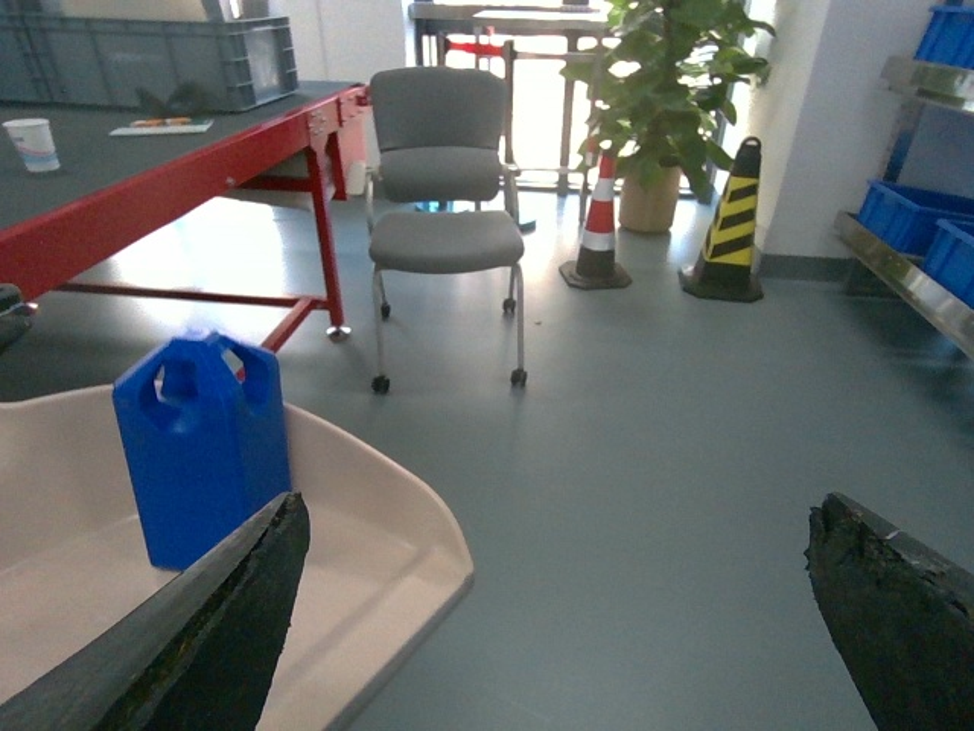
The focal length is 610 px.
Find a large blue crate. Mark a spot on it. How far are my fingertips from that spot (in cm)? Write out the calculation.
Where the fingertips would meet: at (552, 517), depth ≈ 10.1 cm
Large blue crate: at (948, 262), depth ≈ 191.1 cm
Ahead = object depth - fingertip depth = 191.1 - 10.1 = 181.0 cm
Right of the fingertips ≈ 142.4 cm
Down from the fingertips ≈ -39.6 cm
Straight-line distance = sqrt(ahead^2 + right^2 + down^2) = sqrt(181.0^2 + 142.4^2 + (-39.6)^2) = 233.7 cm
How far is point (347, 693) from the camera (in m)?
0.198
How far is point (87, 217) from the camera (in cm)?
101.1
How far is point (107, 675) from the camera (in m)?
0.062
